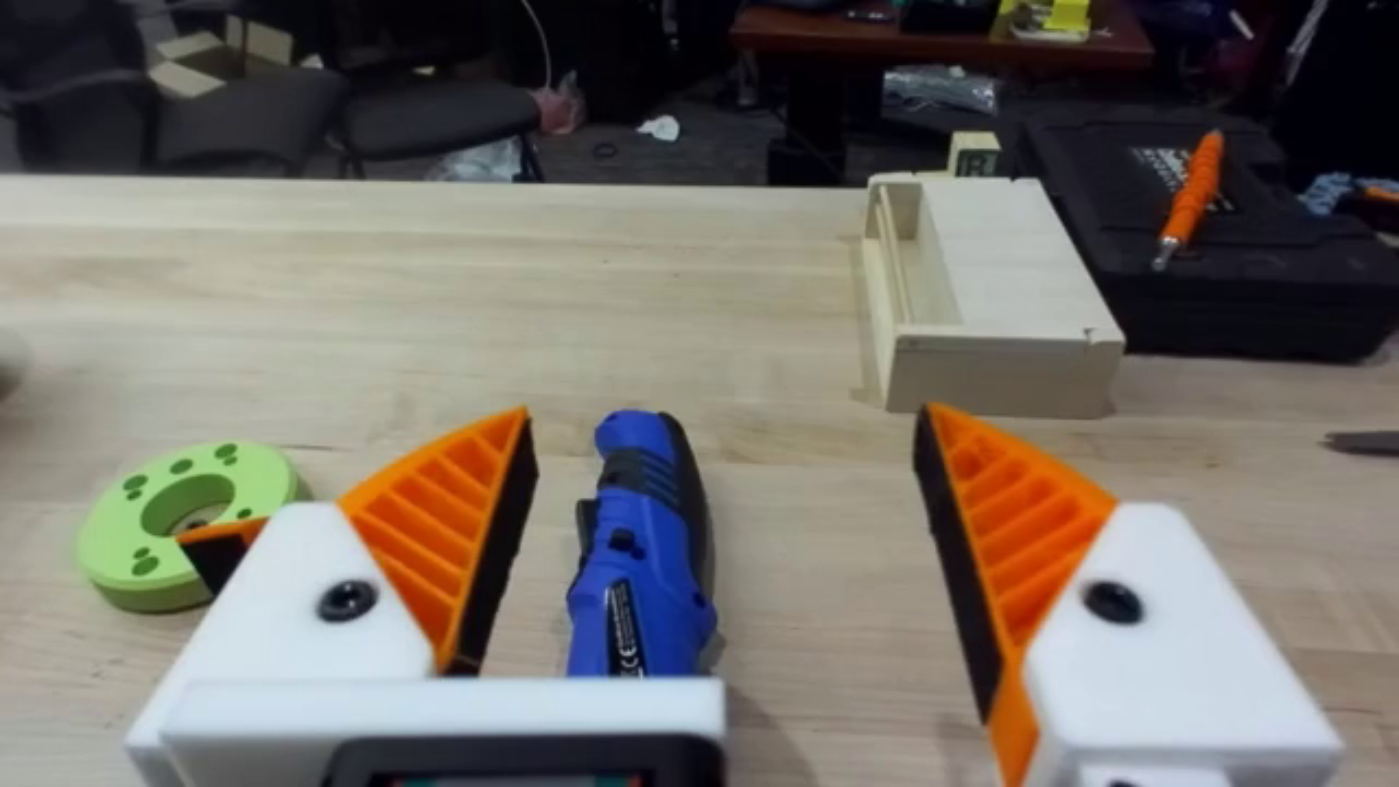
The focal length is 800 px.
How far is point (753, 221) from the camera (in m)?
0.601
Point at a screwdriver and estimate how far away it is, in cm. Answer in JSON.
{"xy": [637, 573], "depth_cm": 30.0}
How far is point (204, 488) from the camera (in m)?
0.377
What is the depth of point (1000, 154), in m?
0.560
